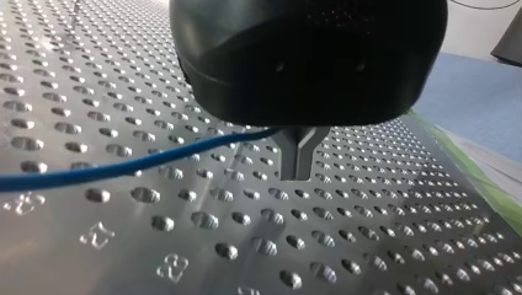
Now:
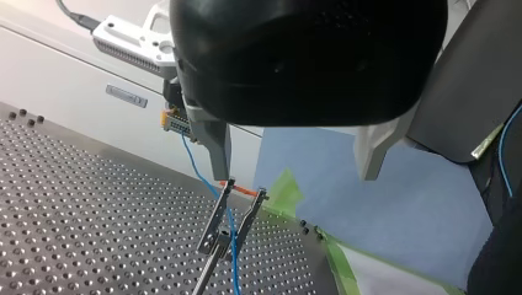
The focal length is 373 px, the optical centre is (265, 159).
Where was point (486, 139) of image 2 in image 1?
out of view
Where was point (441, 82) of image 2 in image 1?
out of view
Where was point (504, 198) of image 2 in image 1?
out of view
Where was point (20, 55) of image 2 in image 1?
out of view
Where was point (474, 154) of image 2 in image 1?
out of view
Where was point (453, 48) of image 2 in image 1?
out of view
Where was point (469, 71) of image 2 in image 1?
out of view
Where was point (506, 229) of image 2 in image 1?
out of view
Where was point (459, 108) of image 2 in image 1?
out of view
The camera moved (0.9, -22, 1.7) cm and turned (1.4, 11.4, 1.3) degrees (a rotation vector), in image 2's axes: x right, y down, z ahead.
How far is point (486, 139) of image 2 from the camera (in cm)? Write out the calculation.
Match in image 1: out of view, so can't triangulate
Estimated depth ≈ 111.7 cm
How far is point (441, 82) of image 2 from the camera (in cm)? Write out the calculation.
Match in image 1: out of view, so can't triangulate
Estimated depth ≈ 122.3 cm
